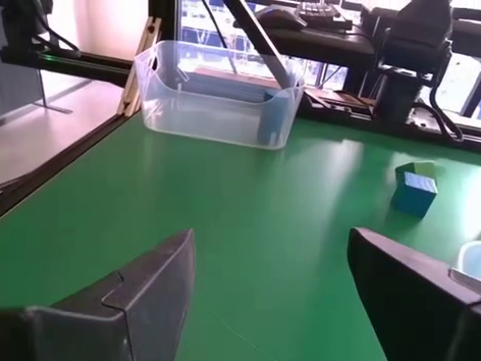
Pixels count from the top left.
Q1. If the end effector travels 8 centimeters straight along where it's pointed, does it stop short of the blue block @ <416, 192>?
A1. yes

Q2. The blue block @ <416, 192>: left or right of the hand?
A2. That's right.

